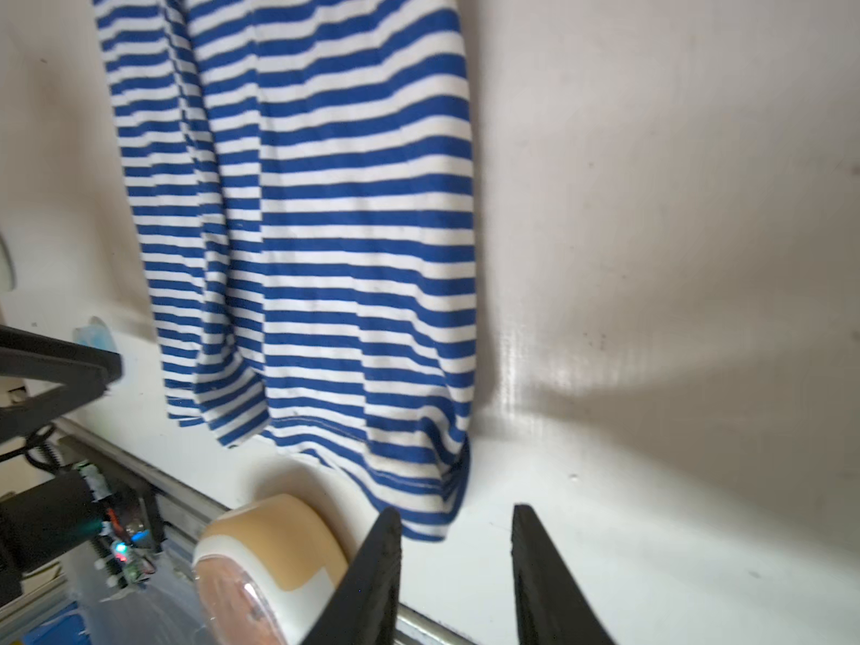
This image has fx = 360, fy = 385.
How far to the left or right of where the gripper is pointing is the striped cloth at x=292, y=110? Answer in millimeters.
55 millimeters left
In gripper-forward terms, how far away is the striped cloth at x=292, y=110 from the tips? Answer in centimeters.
8.7 centimeters
